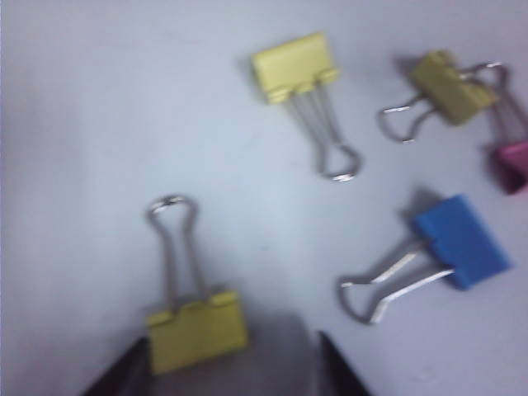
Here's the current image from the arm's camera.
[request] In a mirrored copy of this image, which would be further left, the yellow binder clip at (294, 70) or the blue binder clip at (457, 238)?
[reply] the blue binder clip
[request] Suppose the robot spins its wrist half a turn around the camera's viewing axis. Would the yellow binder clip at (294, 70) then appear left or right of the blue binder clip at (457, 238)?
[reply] right
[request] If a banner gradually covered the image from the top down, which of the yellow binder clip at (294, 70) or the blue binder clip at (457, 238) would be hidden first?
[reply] the yellow binder clip
